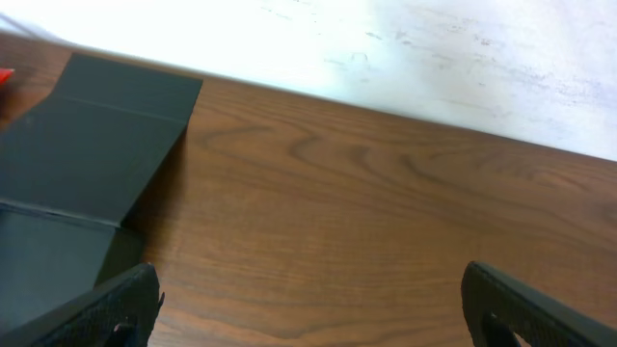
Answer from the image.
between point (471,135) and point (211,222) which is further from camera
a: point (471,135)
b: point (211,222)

a

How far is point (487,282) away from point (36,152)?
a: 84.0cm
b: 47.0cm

b

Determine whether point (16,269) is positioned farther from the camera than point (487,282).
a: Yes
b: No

a

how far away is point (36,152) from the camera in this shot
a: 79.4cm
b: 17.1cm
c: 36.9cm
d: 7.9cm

c

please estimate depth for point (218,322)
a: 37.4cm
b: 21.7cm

a

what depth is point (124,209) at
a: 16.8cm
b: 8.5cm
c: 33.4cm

c

